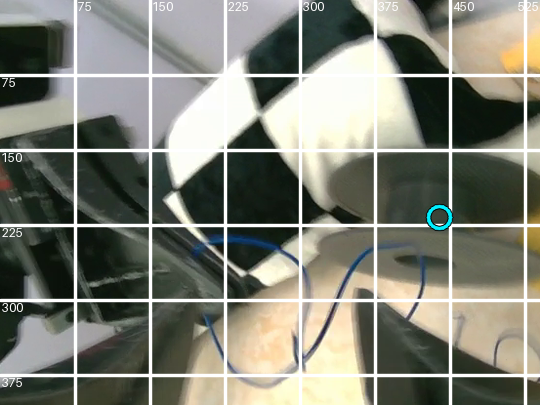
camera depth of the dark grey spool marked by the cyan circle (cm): 36.6
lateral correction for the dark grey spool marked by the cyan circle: right
